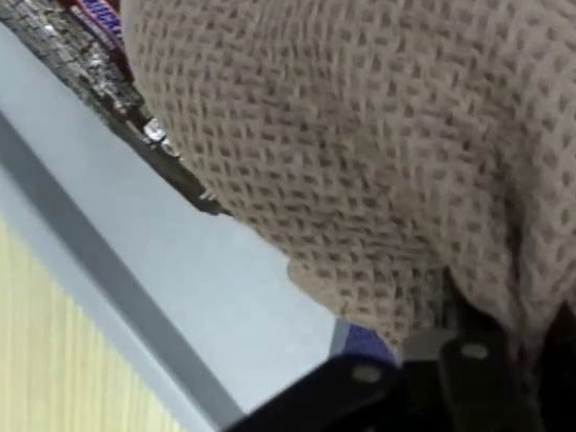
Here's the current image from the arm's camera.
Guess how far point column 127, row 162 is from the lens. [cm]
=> 31.6 cm.
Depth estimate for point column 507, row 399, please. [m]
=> 0.106 m.
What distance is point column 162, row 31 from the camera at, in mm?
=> 158 mm.
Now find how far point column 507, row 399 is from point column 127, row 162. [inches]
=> 9.2 in.
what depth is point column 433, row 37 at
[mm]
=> 134 mm.
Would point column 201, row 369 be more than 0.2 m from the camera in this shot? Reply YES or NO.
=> YES.
